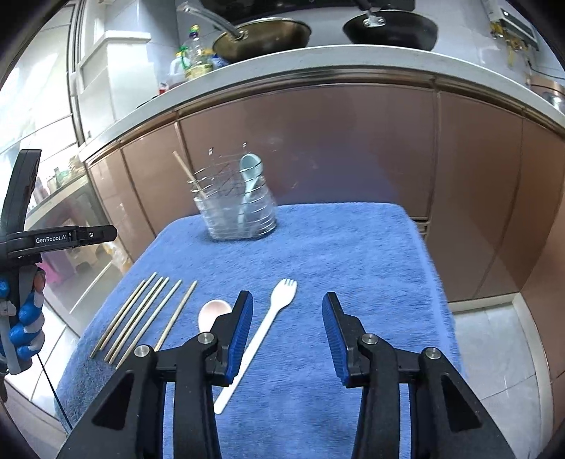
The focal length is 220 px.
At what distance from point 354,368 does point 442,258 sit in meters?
0.59

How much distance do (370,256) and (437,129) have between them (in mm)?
306

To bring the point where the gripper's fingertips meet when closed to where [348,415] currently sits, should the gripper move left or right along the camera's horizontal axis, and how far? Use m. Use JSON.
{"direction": "right", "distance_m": 0.054}

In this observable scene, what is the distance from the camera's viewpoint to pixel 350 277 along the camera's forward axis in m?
0.29

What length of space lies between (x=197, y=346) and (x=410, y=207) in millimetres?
495

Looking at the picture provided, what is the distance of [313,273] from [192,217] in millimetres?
393

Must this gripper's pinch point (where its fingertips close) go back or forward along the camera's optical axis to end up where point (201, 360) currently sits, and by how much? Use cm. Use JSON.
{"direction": "back", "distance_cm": 6.6}

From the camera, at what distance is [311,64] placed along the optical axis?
0.30 m

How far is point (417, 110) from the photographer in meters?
0.31

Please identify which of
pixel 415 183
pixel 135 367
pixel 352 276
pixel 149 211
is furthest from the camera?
pixel 149 211

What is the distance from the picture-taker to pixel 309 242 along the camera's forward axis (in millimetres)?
368

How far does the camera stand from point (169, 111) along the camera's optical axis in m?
0.40

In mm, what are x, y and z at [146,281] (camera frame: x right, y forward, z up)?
(-273, 353, -79)

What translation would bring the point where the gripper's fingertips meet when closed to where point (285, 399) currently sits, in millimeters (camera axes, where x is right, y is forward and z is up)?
(-3, 40, -117)

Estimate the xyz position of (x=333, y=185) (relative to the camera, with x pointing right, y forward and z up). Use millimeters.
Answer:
(98, 450, 117)

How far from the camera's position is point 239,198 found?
0.36 meters

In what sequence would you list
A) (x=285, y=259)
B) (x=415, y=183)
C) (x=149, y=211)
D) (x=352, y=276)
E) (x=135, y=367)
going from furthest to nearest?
1. (x=149, y=211)
2. (x=415, y=183)
3. (x=285, y=259)
4. (x=352, y=276)
5. (x=135, y=367)

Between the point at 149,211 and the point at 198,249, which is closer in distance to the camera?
the point at 198,249

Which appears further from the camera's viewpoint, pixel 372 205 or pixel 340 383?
pixel 372 205

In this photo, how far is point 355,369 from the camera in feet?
0.20

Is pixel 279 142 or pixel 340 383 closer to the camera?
pixel 340 383

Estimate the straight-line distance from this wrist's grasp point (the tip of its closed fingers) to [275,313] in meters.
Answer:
0.14

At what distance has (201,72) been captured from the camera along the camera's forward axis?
1.675ft

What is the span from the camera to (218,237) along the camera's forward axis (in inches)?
16.54

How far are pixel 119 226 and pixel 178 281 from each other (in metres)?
0.61

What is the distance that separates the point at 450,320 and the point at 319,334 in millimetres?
165

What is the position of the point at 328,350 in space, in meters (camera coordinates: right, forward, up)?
(0.044, 0.209, -0.117)
